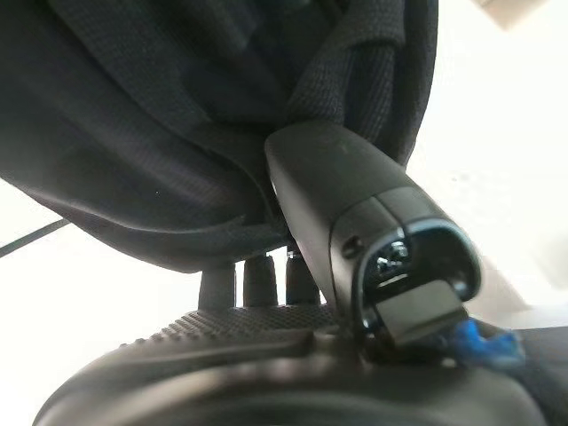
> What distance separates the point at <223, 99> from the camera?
Its depth is about 102 millimetres.
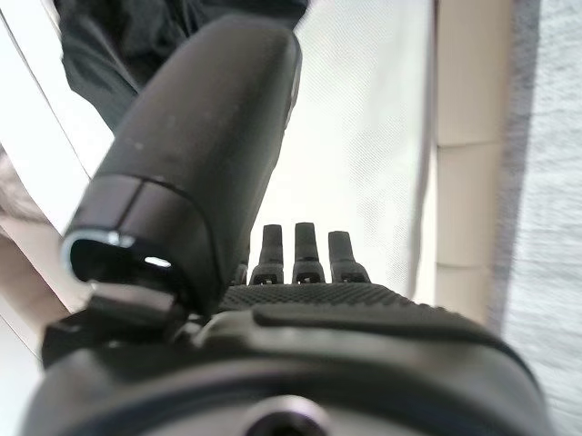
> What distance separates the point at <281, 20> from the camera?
Its depth is about 305 millimetres.
